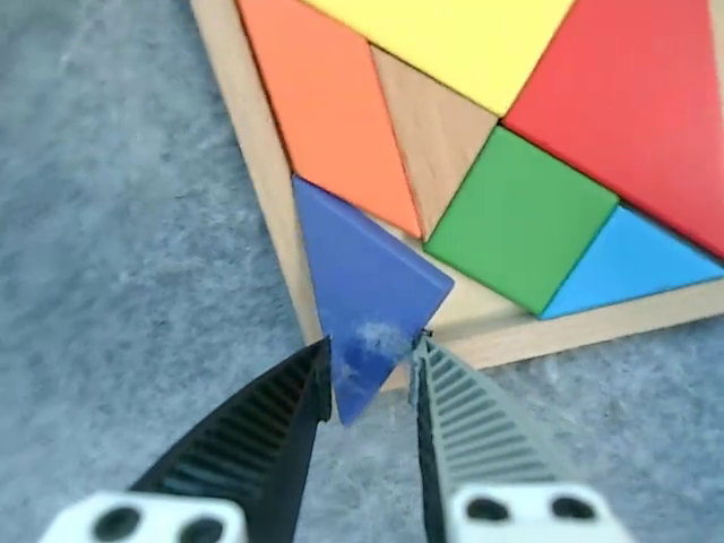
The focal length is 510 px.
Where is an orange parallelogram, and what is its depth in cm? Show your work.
Location: (328, 108)
Edges: (282, 133), (385, 99)
Apparent size = √((385 - 282)² + (133 - 99)²) = 108 px
Actual size ≈ 2.6 cm
Depth = focal length · actual size / apparent size = 510 · 2.6 / 108 = 12.3 cm
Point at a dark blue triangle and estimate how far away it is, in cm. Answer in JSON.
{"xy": [362, 282], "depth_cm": 12.9}
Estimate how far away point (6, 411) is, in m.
0.16
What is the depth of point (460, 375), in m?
0.11
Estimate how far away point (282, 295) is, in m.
0.14
